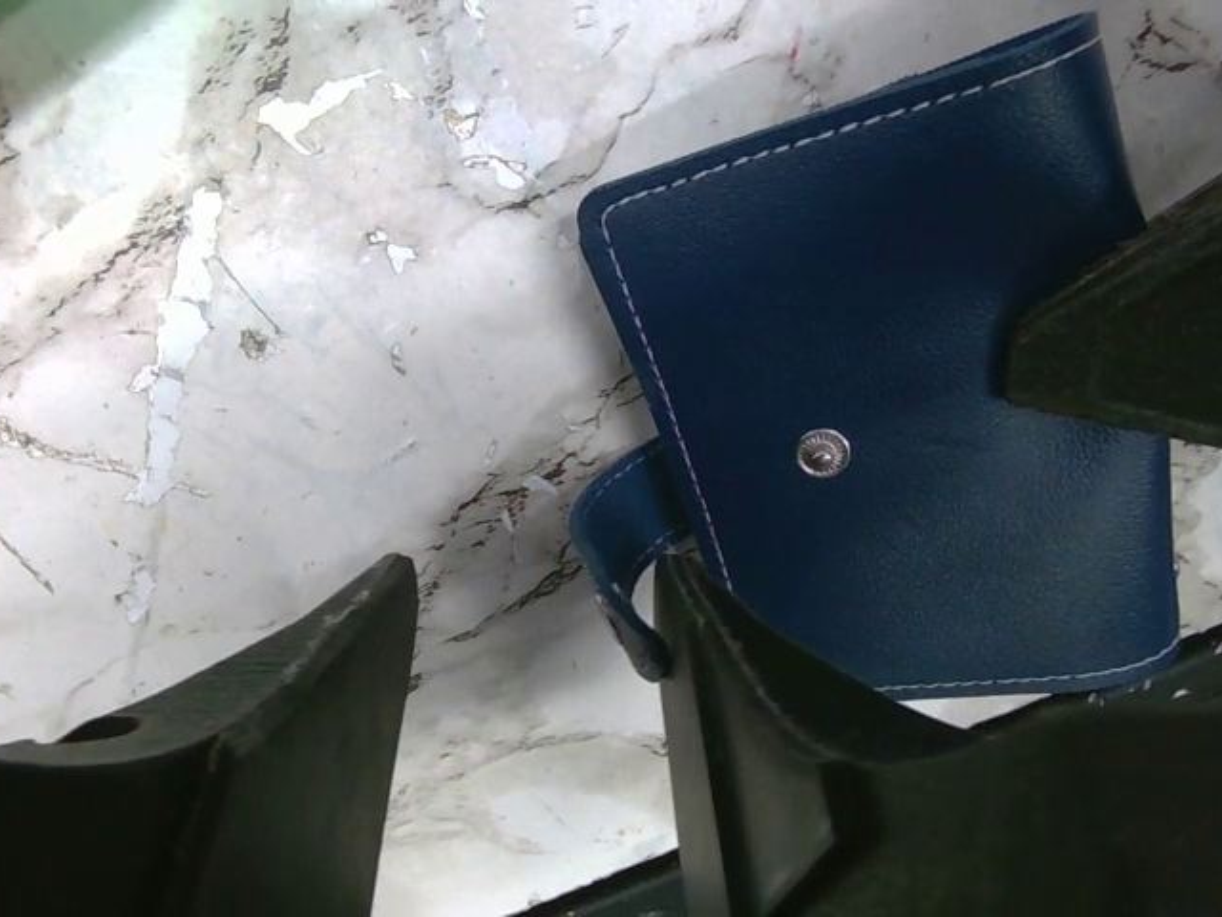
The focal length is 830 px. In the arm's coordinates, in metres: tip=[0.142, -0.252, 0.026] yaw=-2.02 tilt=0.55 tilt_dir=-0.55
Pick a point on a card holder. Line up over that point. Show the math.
Card holder: at (927, 524)
Where the gripper would land: (536, 536)
Gap right in the picture ≈ 0.065 m
Gap up in the picture ≈ 0.013 m
Picture right, in the arm's axes = (cos(yaw), sin(yaw)) = (cos(-2.02), sin(-2.02)) = (-0.434, -0.901)
Picture up, in the arm's axes = (-sin(yaw), cos(yaw)) = (0.901, -0.434)
Move = gap right × picture right + gap up × picture up = 0.065 × (-0.434, -0.901) + 0.013 × (0.901, -0.434) = (-0.016, -0.064) m
Goal = tip + move = (0.142, -0.252) + (-0.016, -0.064) = (0.126, -0.316) m
Length of the move = √((-0.016)² + (-0.064)²) = 0.066 m
Lined up before moving (within 0.02 m)? 0.066 ≥ 0.02, so no
